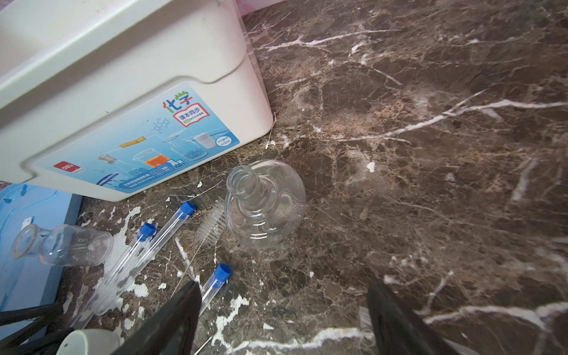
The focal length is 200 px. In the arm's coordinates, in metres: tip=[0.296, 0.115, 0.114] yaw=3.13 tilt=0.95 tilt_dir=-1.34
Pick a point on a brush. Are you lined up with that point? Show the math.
Brush: at (212, 227)
Going straight down, the gripper lands at: (316, 285)
Error right in the picture ≈ -0.120 m
Error up in the picture ≈ 0.060 m
Picture right, in the arm's axes = (cos(yaw), sin(yaw)) = (cos(3.13), sin(3.13)) = (-1.000, 0.012)
Picture up, in the arm's axes = (-sin(yaw), cos(yaw)) = (-0.012, -1.000)
Move = error right × picture right + error up × picture up = -0.120 × (-1.000, 0.012) + 0.060 × (-0.012, -1.000) = (0.119, -0.061) m
Target = tip + move = (0.296, 0.115) + (0.119, -0.061) = (0.415, 0.054) m
Distance to move = √(0.119² + (-0.061)²) = 0.134 m
Lined up (within 0.02 m)? 0.134 ≥ 0.02, so no
